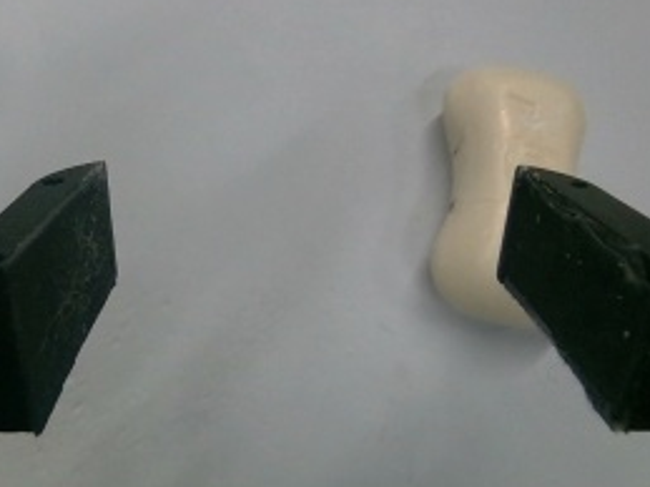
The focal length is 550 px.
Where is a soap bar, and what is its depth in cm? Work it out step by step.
Location: (510, 109)
Edges: (469, 312), (524, 72)
Size in the image = sqrt((524 - 469)**2 + (312 - 72)**2) = 246 px
Physical size ~ 8.5 cm
Depth = focal length * physical size / size in the image = 550 * 8.5 / 246 = 19.0 cm
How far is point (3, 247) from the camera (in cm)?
7.4
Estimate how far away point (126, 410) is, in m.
0.17
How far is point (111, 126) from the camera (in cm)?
20.3
